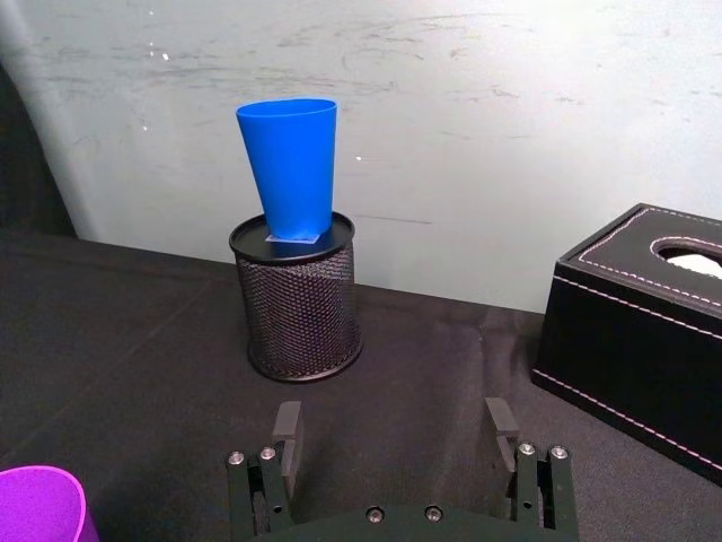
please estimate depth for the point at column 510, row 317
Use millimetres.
The depth is 365 mm.
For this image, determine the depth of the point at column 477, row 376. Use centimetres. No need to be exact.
Its depth is about 31 cm.
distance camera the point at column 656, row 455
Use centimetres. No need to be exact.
I'd say 25 cm.
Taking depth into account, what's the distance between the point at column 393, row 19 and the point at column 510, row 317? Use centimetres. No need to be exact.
Straight line: 40 cm.
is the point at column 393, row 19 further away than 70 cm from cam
nope
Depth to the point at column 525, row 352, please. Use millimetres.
327 mm from the camera.
